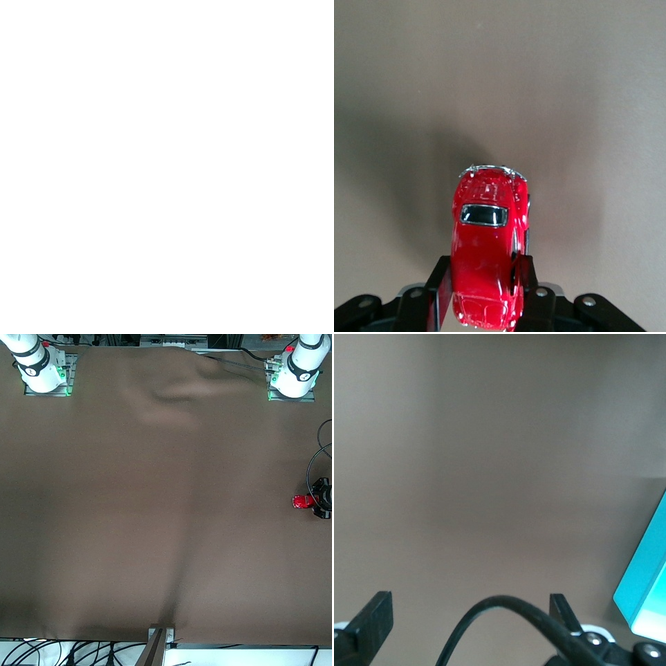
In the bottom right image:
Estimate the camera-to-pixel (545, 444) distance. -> 0.512 m
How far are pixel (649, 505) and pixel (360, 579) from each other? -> 0.621 m
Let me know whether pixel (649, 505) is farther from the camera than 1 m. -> no
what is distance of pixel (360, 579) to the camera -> 0.558 m
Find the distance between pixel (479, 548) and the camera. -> 0.552 m
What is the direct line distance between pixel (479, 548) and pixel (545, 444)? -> 0.246 m
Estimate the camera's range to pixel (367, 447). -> 0.500 m
